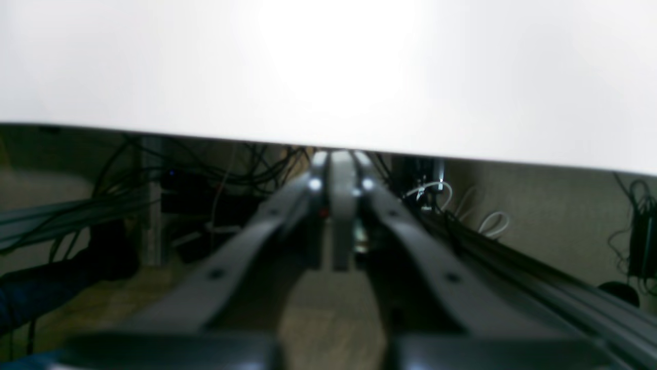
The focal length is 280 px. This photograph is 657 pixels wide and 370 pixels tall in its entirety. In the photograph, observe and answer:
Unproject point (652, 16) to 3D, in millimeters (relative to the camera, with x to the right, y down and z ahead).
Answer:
(159, -85, 134)

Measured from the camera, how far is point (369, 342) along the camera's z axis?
0.94m

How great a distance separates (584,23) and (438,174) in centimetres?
70.8

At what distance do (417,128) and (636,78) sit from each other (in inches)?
4.37

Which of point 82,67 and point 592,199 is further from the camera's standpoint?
point 592,199

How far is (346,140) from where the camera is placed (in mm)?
148

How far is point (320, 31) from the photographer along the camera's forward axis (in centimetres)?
14.5

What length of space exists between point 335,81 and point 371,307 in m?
0.92

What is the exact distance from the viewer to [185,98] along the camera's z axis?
152 millimetres

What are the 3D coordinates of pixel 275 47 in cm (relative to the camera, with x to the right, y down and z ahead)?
(-3.1, -7.4, 14.7)

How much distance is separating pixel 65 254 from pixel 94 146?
13.81 inches

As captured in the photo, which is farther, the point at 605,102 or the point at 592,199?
the point at 592,199

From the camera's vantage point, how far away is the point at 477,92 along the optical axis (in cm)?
14.2

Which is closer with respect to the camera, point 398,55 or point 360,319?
point 398,55

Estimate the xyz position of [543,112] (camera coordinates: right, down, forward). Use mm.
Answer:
(106, -38, 141)

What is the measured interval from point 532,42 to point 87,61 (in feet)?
0.78

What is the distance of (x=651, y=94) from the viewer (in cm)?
13.6

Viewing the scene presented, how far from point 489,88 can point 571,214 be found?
99.4cm

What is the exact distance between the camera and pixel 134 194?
75.4 cm

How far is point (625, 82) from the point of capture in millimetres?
137

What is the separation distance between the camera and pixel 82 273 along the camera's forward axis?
73.8 centimetres
